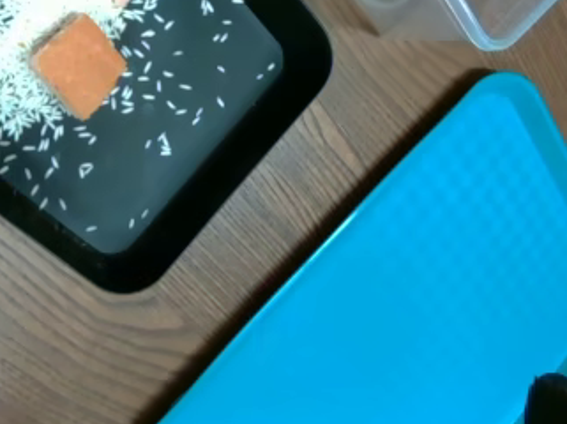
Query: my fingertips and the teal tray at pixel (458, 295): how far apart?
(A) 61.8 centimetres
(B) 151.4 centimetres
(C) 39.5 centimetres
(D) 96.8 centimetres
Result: (C)
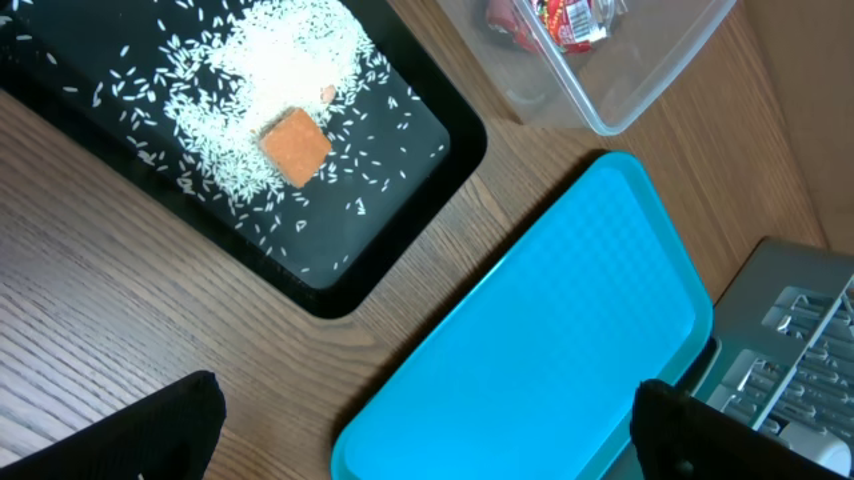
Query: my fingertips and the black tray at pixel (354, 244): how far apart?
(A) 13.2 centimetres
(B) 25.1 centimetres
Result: (B)
